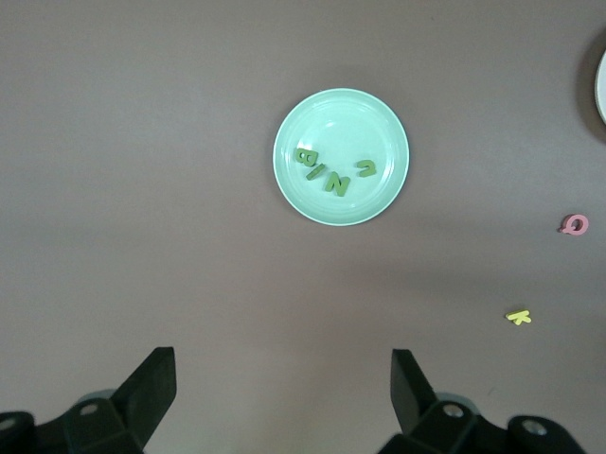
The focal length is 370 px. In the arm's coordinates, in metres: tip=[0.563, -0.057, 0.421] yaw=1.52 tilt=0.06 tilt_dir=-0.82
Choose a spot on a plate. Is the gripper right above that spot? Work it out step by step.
Plate: at (344, 130)
Where the gripper would land: (312, 233)
Offset right in the image ≈ 0.051 m
Offset up in the image ≈ 0.159 m
Image right, in the arm's axes = (cos(yaw), sin(yaw)) = (cos(1.52), sin(1.52)) = (0.051, 0.999)
Image up, in the arm's axes = (-sin(yaw), cos(yaw)) = (-0.999, 0.051)
Move = offset right × image right + offset up × image up = 0.051 × (0.051, 0.999) + 0.159 × (-0.999, 0.051) = (-0.156, 0.059) m
New position = tip + move = (0.563, -0.057) + (-0.156, 0.059) = (0.407, 0.002) m
Length of the move = √((-0.156)² + 0.059²) = 0.167 m
Lined up (within 0.02 m)? 0.167 ≥ 0.02, so no
